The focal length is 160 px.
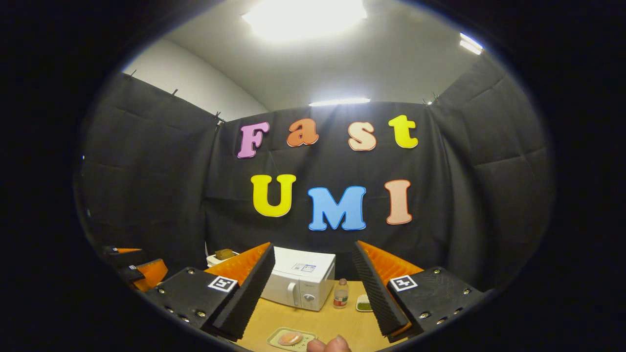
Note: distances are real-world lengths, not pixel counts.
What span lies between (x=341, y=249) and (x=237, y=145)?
3.701 ft

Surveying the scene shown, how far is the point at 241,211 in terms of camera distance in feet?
3.200

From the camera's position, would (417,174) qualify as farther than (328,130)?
No

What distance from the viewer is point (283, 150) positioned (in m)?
1.038

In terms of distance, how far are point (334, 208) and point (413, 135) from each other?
78.3 centimetres

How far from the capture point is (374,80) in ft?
6.430

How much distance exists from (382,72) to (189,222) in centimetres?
312.6

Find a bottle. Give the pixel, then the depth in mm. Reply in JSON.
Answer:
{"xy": [340, 294], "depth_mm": 431}

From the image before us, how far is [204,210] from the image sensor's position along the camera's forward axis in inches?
40.24

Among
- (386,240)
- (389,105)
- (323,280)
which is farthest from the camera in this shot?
(389,105)

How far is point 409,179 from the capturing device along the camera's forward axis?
32.79 inches

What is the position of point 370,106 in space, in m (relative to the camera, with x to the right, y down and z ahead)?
(0.430, -0.639, 1.034)

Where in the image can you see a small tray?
(274,341)

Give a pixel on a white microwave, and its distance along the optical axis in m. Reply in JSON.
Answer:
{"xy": [301, 282], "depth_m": 0.429}

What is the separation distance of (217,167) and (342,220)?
3.404 ft

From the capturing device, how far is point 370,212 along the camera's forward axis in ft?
2.763

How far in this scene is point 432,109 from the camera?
2.755 feet

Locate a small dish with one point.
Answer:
(363, 304)

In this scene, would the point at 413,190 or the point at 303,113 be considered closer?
the point at 413,190

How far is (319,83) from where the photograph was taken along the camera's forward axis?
2.219 m

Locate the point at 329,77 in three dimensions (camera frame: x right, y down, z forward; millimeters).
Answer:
(242, -1883, 2043)
